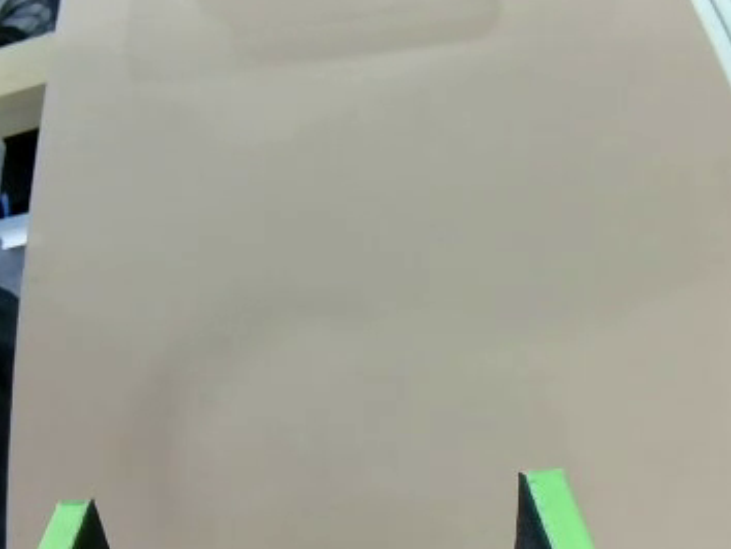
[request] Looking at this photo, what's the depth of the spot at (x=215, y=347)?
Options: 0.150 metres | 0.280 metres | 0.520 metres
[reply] 0.520 metres
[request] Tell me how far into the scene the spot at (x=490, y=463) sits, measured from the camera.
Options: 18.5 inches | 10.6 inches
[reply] 18.5 inches
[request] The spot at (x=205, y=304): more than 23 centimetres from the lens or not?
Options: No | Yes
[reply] Yes
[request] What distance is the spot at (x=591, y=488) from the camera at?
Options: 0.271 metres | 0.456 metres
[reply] 0.456 metres
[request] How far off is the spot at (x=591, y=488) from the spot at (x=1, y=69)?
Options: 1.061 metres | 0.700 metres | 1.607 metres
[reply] 1.607 metres
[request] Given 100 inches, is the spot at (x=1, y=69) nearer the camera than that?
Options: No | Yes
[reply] Yes
